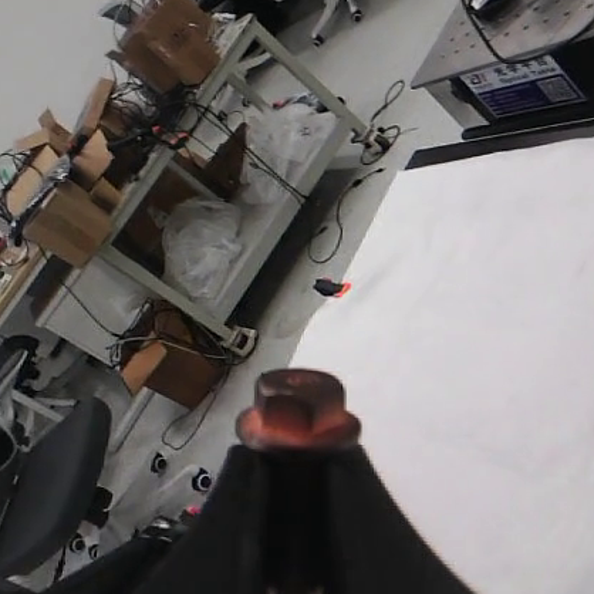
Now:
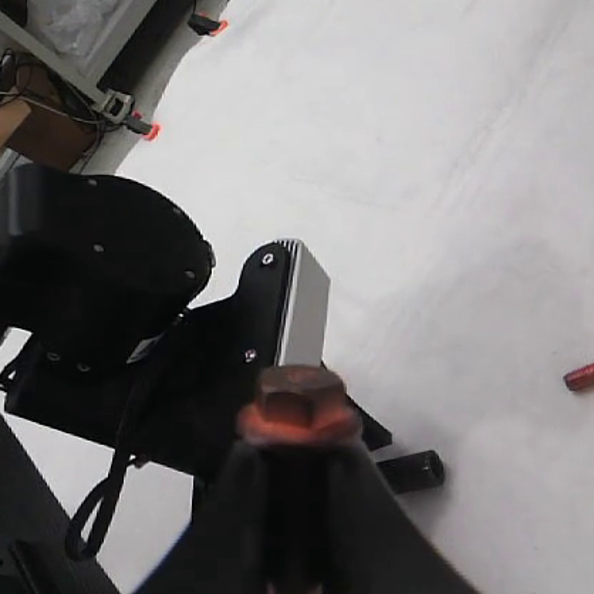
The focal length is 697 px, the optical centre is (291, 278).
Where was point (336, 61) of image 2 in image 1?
[457, 321]
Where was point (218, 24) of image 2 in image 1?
[341, 286]
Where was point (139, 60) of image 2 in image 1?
[262, 297]
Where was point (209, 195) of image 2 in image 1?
hidden
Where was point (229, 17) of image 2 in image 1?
[352, 279]
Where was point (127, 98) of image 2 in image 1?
[251, 333]
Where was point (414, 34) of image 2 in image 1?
[531, 295]
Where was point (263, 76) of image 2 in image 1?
[389, 334]
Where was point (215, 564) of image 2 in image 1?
on the gripper
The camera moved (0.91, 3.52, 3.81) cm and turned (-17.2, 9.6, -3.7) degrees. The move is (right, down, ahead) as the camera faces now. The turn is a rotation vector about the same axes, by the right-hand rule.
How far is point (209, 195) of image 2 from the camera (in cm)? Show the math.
Match in image 1: hidden, so can't triangulate
Depth by eye: about 59.9 cm
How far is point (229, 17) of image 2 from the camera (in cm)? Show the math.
Match in image 1: (352, 279)
Lens distortion: small
Without the rotation = (352, 279) rotated by (17.2, -9.6, 3.7) degrees = (241, 63)
Parallax in y = 63 - 17 = 46 px
Pixels from centre = 63 - 278 = -215 px
Depth = (focal length * move down - pixels from centre * move ahead) / parallax = (697 * 3.52 - (-215) * 3.81) / 46 = (2453.44 - (-819.15)) / 46 = 3272.59 / 46 = 71.1 cm
